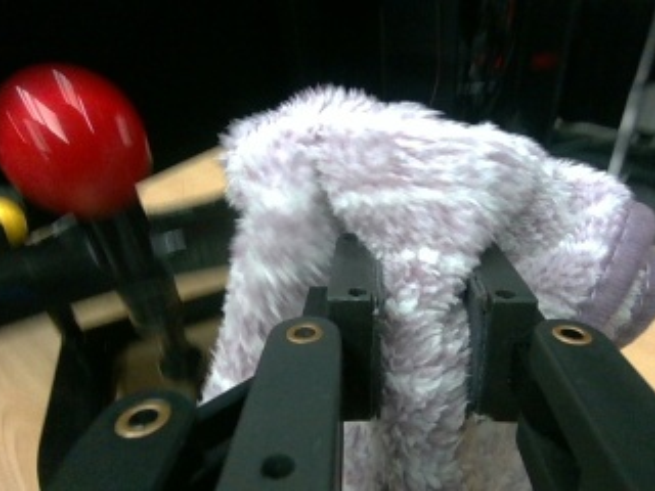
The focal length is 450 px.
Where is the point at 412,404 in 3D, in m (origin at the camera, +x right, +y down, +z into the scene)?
(0.017, 0.031, 0.085)

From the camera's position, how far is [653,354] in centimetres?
31.9

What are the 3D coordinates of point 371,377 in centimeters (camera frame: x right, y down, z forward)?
(0.8, 2.4, 8.1)

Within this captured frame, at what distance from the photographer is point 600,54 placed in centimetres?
166.8

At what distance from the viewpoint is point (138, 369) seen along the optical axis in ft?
1.22

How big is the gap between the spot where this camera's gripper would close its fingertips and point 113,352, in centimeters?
34.9

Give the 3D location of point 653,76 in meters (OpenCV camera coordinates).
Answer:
(1.174, -0.609, 1.489)

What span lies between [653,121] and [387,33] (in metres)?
0.92

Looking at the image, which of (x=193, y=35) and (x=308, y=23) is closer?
(x=193, y=35)

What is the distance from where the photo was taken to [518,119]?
6.347 ft

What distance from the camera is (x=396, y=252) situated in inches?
3.65

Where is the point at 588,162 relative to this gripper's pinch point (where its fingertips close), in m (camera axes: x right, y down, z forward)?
(1.007, -0.335, 1.545)

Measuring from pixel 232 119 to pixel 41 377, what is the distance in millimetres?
1245

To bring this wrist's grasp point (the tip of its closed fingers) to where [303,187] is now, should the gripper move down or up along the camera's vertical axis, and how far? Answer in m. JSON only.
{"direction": "up", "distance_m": 0.022}

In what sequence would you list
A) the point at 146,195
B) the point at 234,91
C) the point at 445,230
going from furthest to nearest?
the point at 234,91
the point at 146,195
the point at 445,230

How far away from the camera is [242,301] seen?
11.4 centimetres

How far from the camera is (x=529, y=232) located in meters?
0.11

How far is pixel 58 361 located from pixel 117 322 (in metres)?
0.05

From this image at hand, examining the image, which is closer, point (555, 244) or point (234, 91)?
point (555, 244)

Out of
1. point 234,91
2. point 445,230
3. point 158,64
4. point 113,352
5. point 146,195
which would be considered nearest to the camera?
point 445,230

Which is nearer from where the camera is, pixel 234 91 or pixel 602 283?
pixel 602 283

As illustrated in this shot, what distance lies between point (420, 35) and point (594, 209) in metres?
1.49

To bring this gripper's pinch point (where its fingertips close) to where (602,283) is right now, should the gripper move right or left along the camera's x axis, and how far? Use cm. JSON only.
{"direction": "right", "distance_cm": 4.6}

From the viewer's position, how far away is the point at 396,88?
60.71 inches

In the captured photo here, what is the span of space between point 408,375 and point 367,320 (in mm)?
17

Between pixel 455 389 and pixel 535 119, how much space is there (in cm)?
186.4

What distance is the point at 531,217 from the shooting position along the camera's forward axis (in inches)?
4.13
